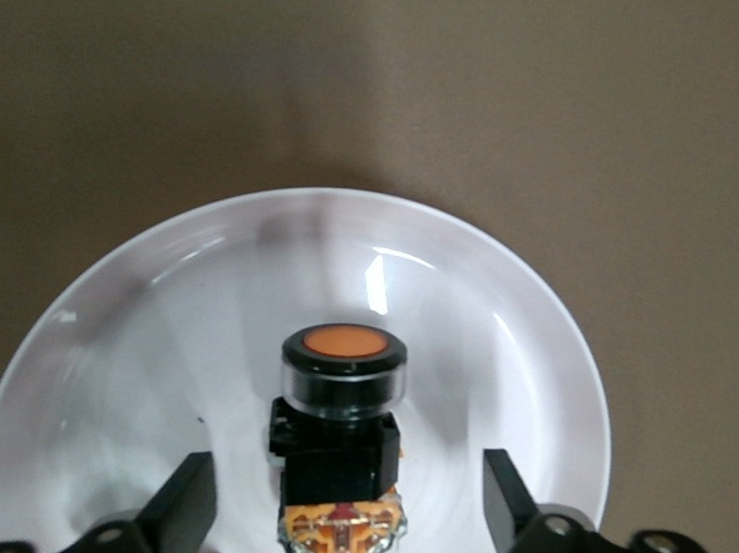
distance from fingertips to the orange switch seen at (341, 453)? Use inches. The Euclidean distance from the gripper fingertips to the orange switch seen at (341, 453) is 1.5 inches.
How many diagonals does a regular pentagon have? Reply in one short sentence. A regular pentagon has five diagonals.
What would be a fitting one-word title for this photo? Pushbutton
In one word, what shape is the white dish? Round
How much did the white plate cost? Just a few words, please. Can't tell from the photo.
